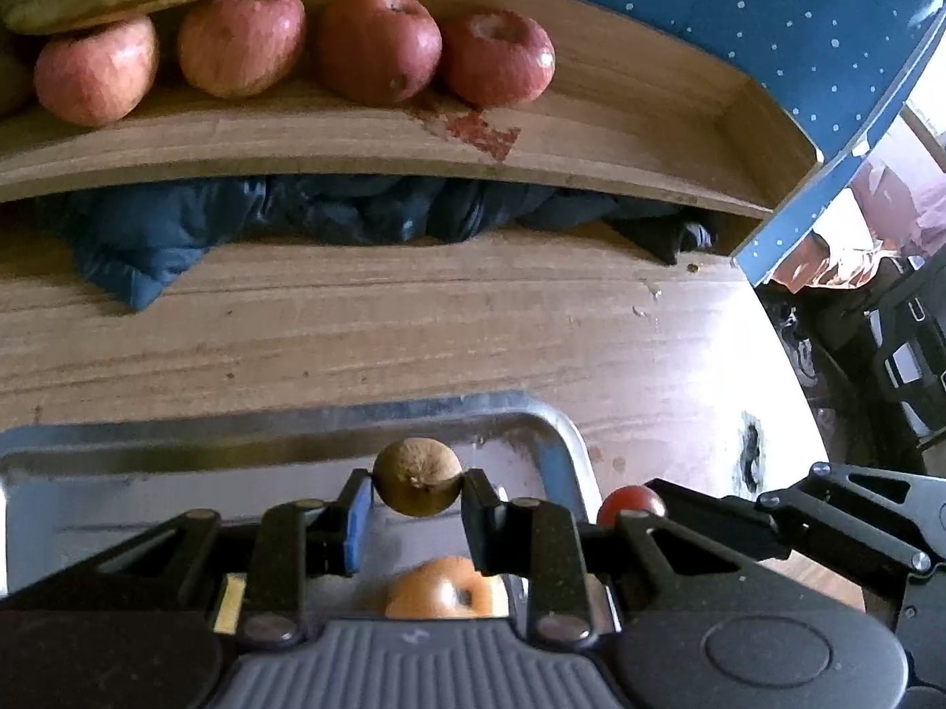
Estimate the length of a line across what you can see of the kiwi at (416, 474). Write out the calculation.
Real size ≈ 2.4 cm
Edge pixels: (409, 515), (424, 438)
Size in the image = √((424 − 409)² + (515 − 438)²) = 78 px
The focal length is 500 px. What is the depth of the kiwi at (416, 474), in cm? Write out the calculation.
Depth = focal length × real size ÷ size in the image = 500 × 2.4 ÷ 78 = 15.4 cm
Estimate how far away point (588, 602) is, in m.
0.065
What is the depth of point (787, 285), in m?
1.255
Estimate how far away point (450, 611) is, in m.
0.167
